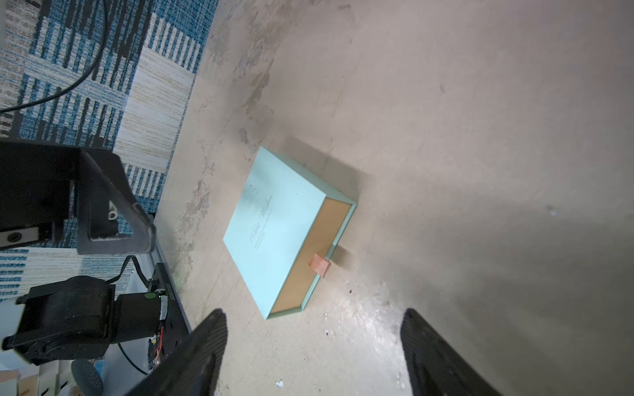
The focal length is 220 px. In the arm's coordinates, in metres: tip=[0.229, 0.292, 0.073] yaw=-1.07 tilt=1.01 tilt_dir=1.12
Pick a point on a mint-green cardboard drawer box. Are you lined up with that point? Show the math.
Mint-green cardboard drawer box: pixel (291, 215)
Where the gripper would land if it went straight down: (380, 307)
Offset right in the picture ≈ -0.046 m
Offset up in the picture ≈ 0.055 m
Picture right, in the arm's axes = (cos(yaw), sin(yaw)) = (cos(-1.07), sin(-1.07)) = (0.480, -0.877)
Picture up, in the arm's axes = (-sin(yaw), cos(yaw)) = (0.877, 0.480)
Move = offset right · picture right + offset up · picture up = -0.046 · (0.480, -0.877) + 0.055 · (0.877, 0.480) = (0.026, 0.067) m
Goal = tip + move = (0.229, 0.292) + (0.026, 0.067) = (0.255, 0.359) m
Distance to move = √(0.026² + 0.067²) = 0.072 m
Lined up (within 0.02 m)? 0.072 ≥ 0.02, so no
